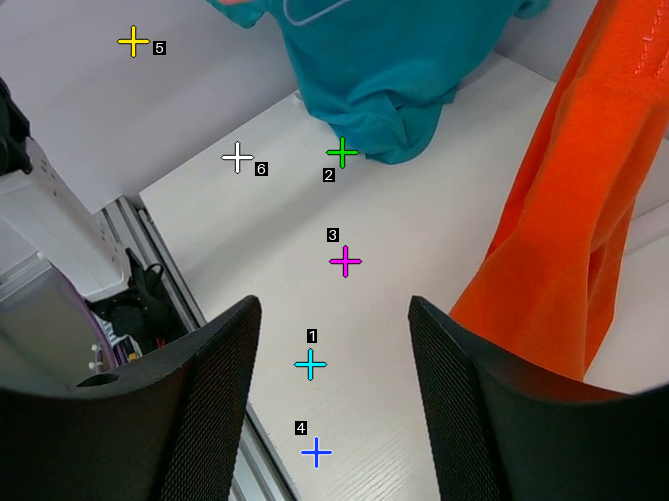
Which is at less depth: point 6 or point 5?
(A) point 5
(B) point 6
(A)
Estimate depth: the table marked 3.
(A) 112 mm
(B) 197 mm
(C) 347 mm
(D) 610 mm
(D)
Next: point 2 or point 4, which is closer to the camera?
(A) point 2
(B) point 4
(B)
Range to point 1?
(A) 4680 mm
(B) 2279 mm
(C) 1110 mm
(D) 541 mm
(D)
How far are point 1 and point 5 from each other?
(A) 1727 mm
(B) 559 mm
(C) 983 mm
(B)
